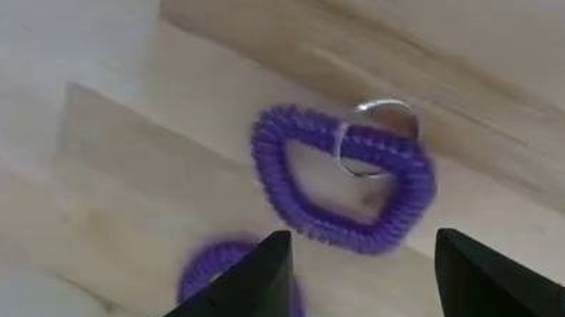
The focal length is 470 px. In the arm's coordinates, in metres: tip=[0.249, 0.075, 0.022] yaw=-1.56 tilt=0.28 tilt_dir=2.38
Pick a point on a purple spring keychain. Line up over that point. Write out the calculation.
Purple spring keychain: at (374, 147)
Spot straight below the gripper: (387, 189)
Gap right in the image ≈ -0.004 m
Gap up in the image ≈ 0.015 m
Image right, in the arm's axes = (cos(yaw), sin(yaw)) = (cos(-1.56), sin(-1.56)) = (0.011, -1.000)
Image up, in the arm's axes = (-sin(yaw), cos(yaw)) = (1.000, 0.011)
Move = gap right · image right + gap up · image up = -0.004 · (0.011, -1.000) + 0.015 · (1.000, 0.011) = (0.015, 0.004) m
New position = tip + move = (0.249, 0.075) + (0.015, 0.004) = (0.264, 0.079) m
Distance to move = √(0.015² + 0.004²) = 0.016 m
Already lined up (within 0.02 m)? 0.016 < 0.02, so yes
